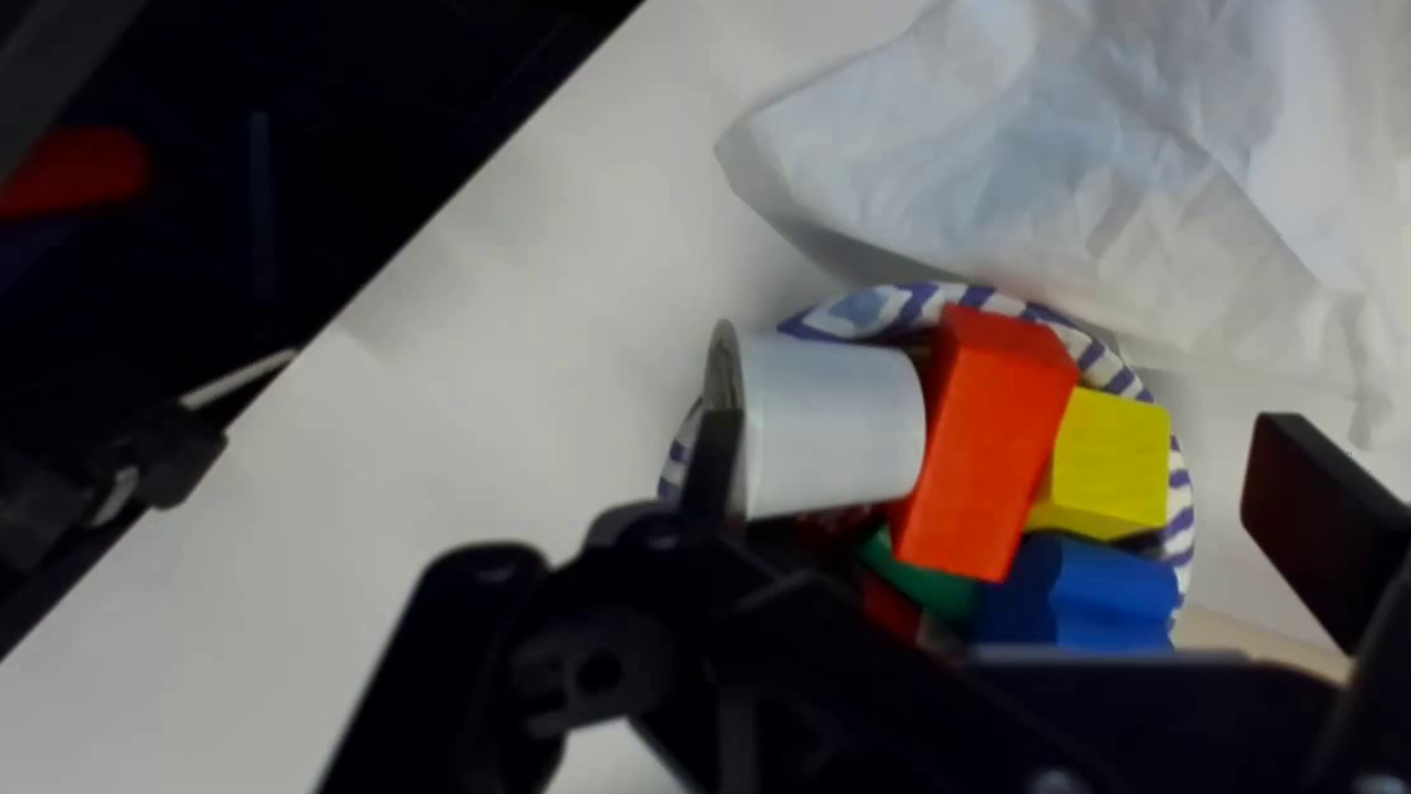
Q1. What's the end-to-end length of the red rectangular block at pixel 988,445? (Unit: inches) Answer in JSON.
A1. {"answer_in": 2.5}

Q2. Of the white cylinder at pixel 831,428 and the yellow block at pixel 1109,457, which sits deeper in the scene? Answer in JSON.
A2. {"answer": "yellow block"}

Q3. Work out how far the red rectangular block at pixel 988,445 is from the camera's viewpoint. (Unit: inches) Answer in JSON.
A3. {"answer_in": 8.3}

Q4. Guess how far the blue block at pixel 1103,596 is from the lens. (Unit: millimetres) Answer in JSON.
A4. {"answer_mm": 223}

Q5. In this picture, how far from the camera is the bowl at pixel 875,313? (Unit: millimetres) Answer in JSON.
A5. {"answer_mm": 224}

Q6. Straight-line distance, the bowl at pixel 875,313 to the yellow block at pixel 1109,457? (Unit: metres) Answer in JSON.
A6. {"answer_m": 0.066}

